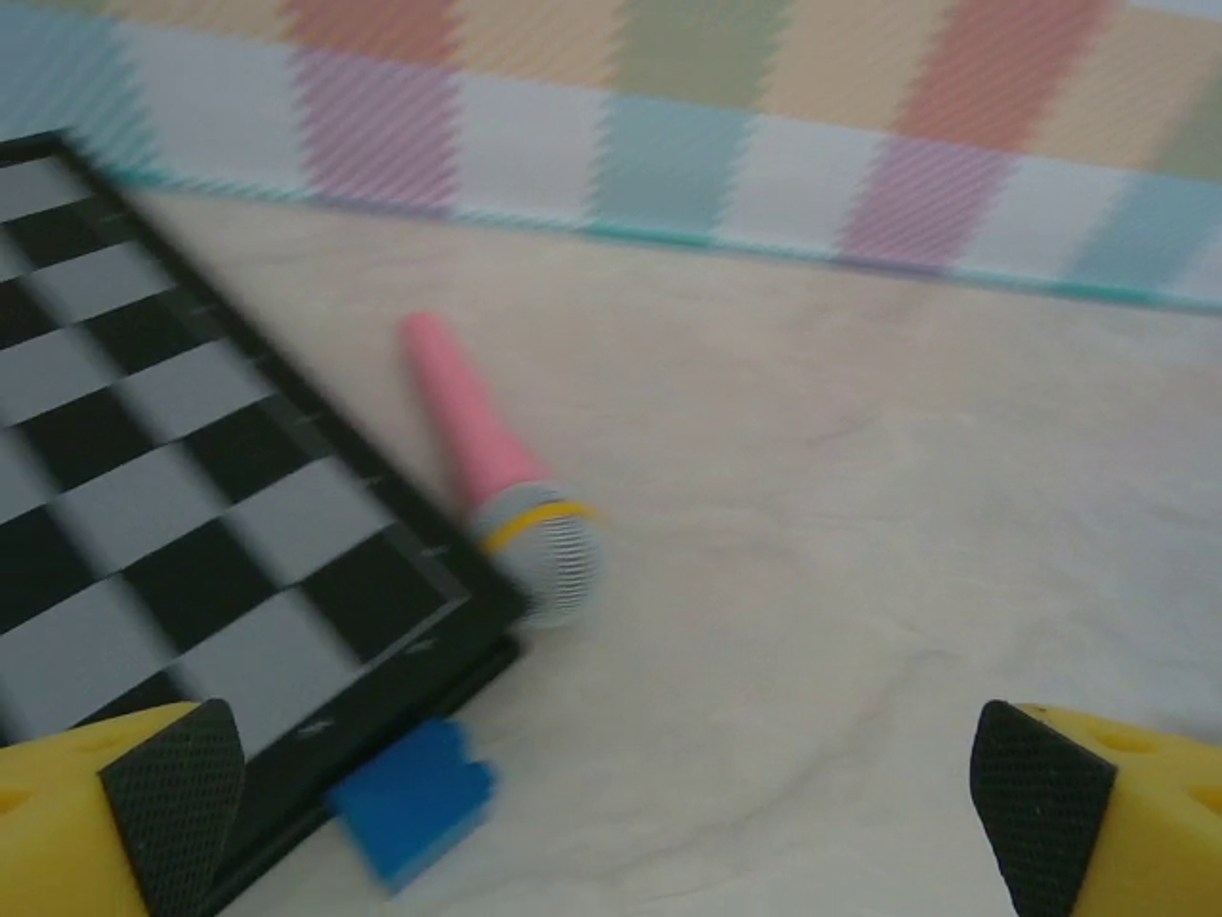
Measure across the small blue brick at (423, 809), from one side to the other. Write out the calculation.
True span ≈ 3.5 cm
Edge pixels: (381, 753), (451, 847)
Span in pixels = √((451 - 381)² + (847 - 753)²) = 117 px
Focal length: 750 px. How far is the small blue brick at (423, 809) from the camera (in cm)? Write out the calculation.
Distance from the camera = focal length × true span / span in pixels = 750 × 3.5 / 117 = 22.4 cm
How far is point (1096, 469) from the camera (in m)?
0.414
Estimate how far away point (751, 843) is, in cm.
26.2
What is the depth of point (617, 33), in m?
0.404
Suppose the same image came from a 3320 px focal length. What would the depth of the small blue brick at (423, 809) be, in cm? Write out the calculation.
Distance from the camera = focal length × true span / span in pixels = 3320 × 3.5 / 117 = 99.3 cm
